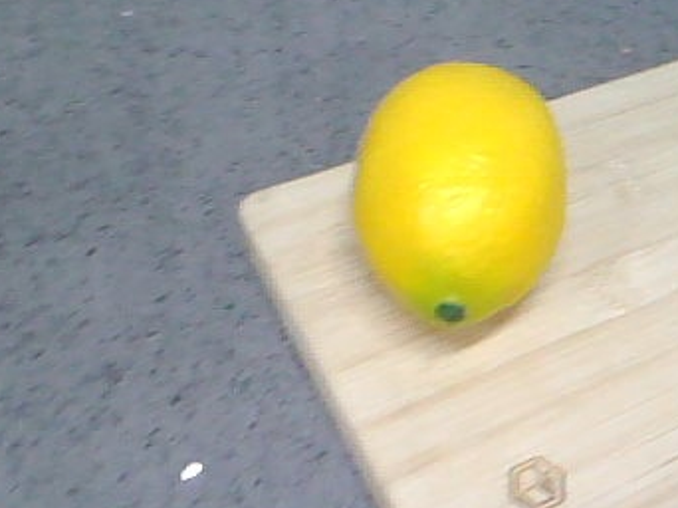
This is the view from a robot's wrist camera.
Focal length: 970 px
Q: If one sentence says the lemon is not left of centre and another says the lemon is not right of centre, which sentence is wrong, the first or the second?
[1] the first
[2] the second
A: [2] the second
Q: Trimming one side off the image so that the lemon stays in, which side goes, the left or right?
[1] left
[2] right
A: [1] left
